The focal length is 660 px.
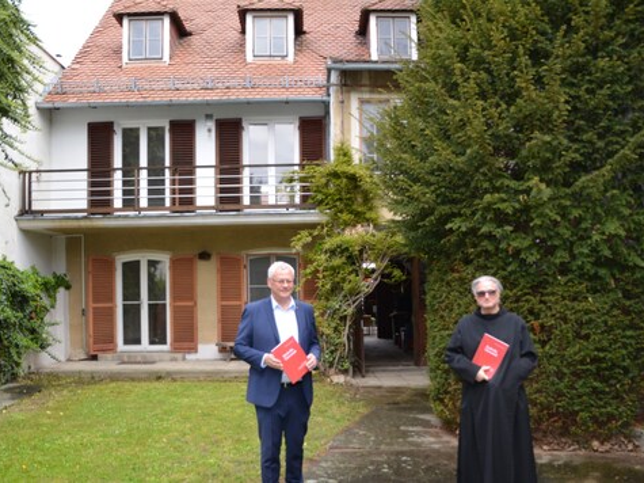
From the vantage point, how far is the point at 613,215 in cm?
635

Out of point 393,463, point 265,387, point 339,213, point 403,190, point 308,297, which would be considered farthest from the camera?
point 308,297

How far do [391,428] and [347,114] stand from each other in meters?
7.03

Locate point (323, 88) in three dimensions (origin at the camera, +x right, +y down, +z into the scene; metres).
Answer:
(0.03, -3.23, 13.95)

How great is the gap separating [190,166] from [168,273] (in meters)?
2.49

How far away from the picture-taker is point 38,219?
13227 millimetres

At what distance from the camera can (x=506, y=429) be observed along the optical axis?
4536 millimetres

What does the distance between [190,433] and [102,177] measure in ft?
27.4

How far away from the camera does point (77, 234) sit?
48.1 feet

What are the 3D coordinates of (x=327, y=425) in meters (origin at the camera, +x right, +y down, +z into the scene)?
(0.07, 2.22, 7.97)

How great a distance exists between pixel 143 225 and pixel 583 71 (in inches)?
375

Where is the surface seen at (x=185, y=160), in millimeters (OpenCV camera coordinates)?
(-2974, -1753, 14396)

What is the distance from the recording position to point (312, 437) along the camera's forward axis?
23.9 feet

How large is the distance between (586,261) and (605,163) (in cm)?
99

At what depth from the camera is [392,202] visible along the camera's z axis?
776 cm

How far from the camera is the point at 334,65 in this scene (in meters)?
12.5

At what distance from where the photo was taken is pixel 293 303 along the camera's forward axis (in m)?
4.94

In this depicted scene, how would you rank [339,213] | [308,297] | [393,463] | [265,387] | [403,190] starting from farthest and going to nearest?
[308,297] → [339,213] → [403,190] → [393,463] → [265,387]

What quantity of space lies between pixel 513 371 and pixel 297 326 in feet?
5.15

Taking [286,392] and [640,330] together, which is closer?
[286,392]

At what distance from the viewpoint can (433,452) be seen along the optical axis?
6672 mm

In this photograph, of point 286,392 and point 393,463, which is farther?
point 393,463

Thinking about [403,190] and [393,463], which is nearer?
[393,463]
